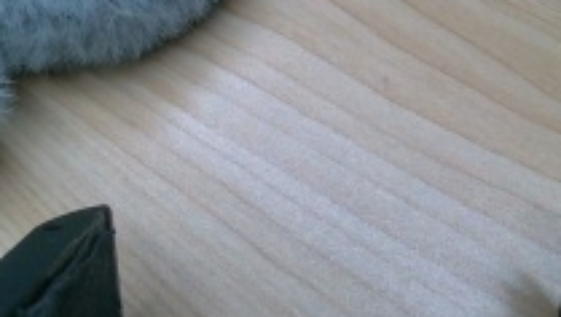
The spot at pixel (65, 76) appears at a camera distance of 5.2 inches.
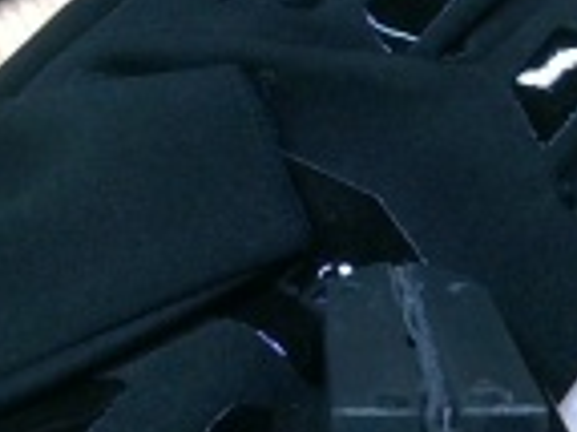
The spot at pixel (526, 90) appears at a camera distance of 4.6 inches.
